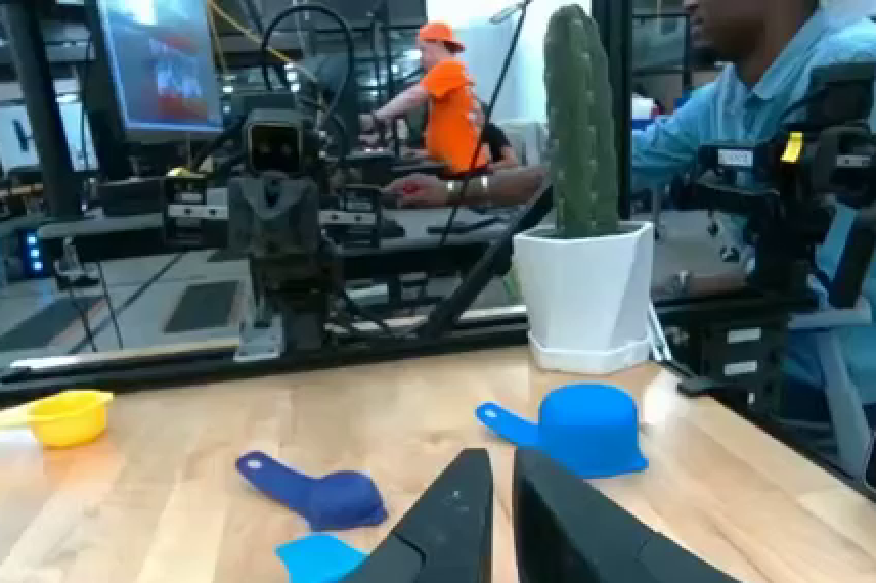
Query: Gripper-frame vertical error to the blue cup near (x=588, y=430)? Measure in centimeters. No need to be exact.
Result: The gripper should go 14 cm down.
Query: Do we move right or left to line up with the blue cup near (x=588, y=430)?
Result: Right.
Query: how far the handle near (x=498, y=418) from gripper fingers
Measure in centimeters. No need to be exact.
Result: 45 cm from the fingertips.
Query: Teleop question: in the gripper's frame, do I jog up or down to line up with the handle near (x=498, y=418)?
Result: The gripper should go down.
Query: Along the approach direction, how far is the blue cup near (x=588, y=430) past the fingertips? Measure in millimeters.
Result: 333 mm ahead.
